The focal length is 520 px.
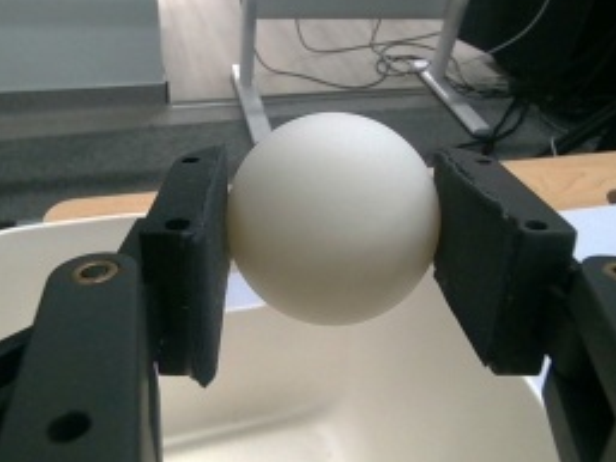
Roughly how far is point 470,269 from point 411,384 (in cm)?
14.8

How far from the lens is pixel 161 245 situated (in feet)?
0.265

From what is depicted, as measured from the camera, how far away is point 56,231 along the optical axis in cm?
18.3

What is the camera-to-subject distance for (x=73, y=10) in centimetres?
151.8

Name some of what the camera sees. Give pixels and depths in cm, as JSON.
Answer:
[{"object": "white ball", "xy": [334, 216], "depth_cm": 10.2}]

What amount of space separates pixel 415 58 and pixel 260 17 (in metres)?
0.847

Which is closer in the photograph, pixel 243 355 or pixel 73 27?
pixel 243 355

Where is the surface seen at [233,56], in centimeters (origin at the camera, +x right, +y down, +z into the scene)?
(-30.6, -71.7, 212.9)

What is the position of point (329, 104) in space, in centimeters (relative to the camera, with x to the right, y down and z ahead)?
(7.8, -46.8, 192.3)

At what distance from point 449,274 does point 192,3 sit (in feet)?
8.796

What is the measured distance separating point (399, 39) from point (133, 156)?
1449mm

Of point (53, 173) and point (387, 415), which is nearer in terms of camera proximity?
point (387, 415)

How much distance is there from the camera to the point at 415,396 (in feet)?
0.746

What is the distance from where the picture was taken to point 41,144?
1539 millimetres

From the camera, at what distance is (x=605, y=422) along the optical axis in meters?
0.073

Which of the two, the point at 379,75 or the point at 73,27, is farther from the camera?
the point at 379,75

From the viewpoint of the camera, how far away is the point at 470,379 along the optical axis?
0.612 feet

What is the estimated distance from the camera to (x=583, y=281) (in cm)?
7.6
